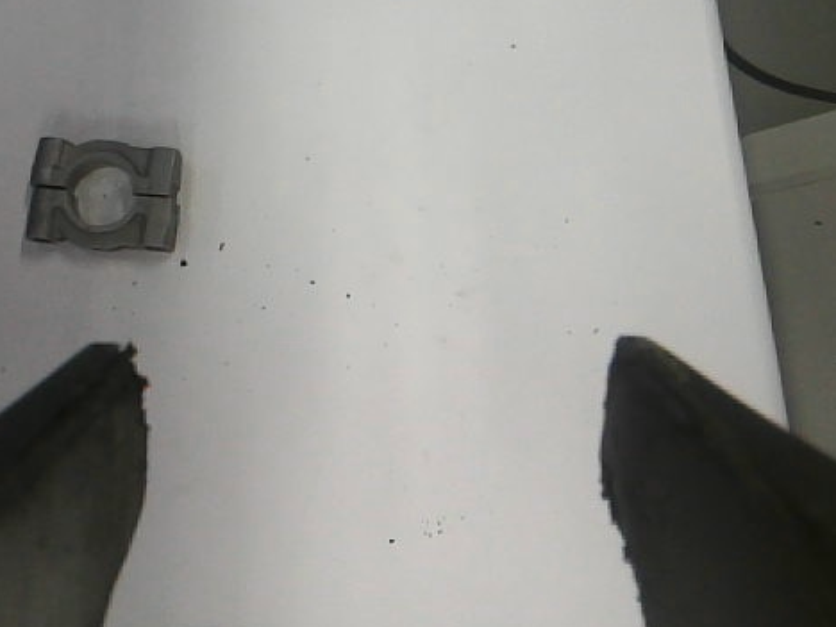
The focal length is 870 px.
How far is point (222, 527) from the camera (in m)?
0.299
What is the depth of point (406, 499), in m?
0.301
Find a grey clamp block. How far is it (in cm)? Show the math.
Location: (149, 224)
Endpoints: (33, 189), (176, 201)
Size in pixels = √((176 − 33)² + (201 − 189)²) = 144 px
Physical size ≈ 5.2 cm
Distance = focal length × physical size ÷ size in pixels = 870 × 5.2 ÷ 144 = 31.4 cm
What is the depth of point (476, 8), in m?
0.349
